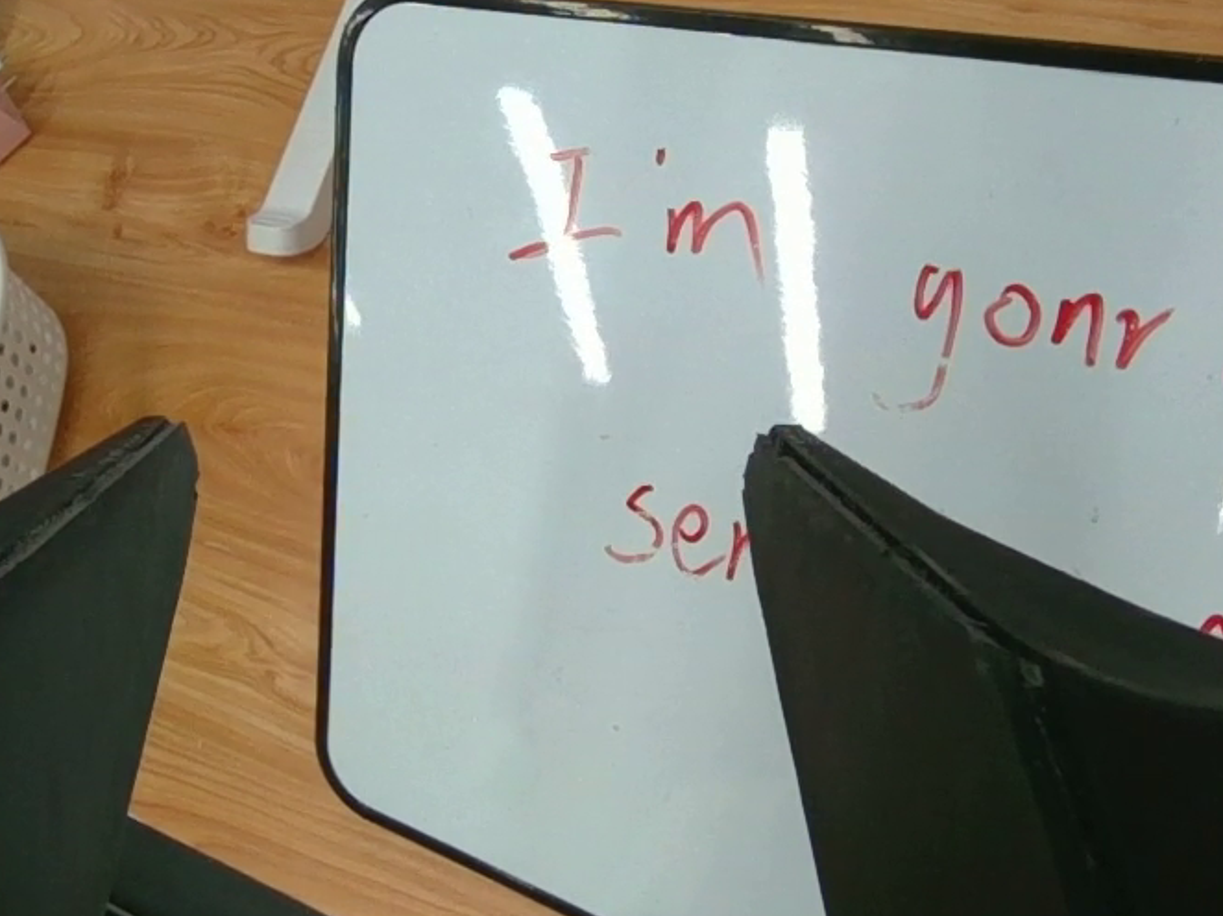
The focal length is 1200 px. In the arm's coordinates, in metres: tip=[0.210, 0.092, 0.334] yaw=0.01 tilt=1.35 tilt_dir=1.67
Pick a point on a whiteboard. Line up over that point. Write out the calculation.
Whiteboard: at (462, 447)
Where the gripper would land: (795, 728)
Error right in the picture ≈ -0.080 m
Error up in the picture ≈ 0.077 m
Picture right, in the arm's axes = (cos(yaw), sin(yaw)) = (cos(0.01), sin(0.01)) = (1.000, 0.010)
Picture up, in the arm's axes = (-sin(yaw), cos(yaw)) = (-0.010, 1.000)
Move = error right × picture right + error up × picture up = -0.080 × (1.000, 0.010) + 0.077 × (-0.010, 1.000) = (-0.081, 0.076) m
New position = tip + move = (0.210, 0.092) + (-0.081, 0.076) = (0.129, 0.168) m
Length of the move = √((-0.081)² + 0.076²) = 0.111 m
Lined up before the move (within 0.02 m)? 0.111 ≥ 0.02, so no
